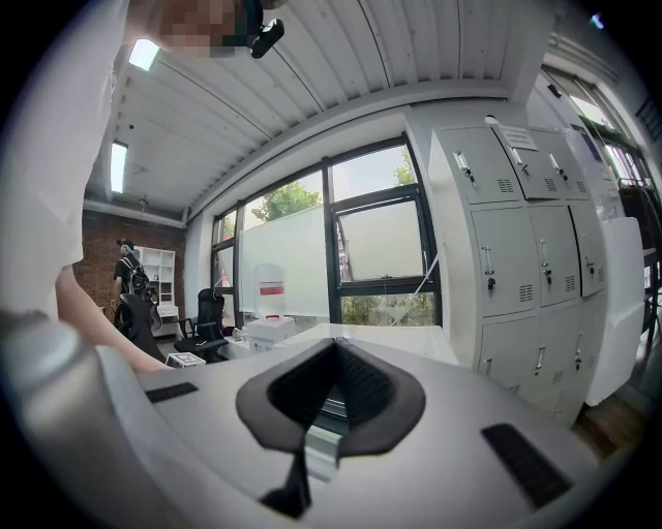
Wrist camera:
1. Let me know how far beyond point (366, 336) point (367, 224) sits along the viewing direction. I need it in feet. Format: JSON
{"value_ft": 3.8}
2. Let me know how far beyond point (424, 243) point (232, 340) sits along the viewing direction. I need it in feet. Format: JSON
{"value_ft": 2.0}
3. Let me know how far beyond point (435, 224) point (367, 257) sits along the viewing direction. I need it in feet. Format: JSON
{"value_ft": 1.9}
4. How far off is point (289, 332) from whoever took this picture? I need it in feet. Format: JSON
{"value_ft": 4.0}
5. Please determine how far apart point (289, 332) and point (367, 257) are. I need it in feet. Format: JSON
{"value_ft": 3.4}
